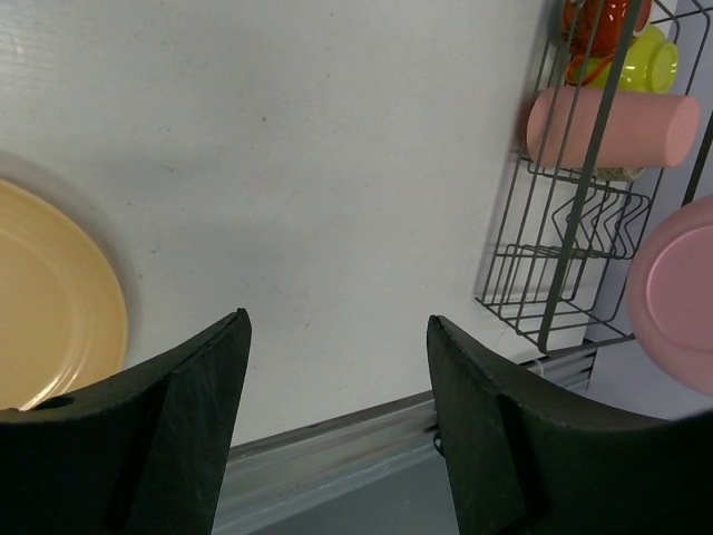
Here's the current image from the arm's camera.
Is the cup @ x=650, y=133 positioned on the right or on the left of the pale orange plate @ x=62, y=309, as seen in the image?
right
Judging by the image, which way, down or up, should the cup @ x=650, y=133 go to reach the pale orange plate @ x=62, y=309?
down
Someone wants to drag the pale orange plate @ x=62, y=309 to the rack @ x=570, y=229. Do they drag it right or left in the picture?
right
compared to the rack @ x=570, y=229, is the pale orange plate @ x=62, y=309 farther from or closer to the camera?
closer
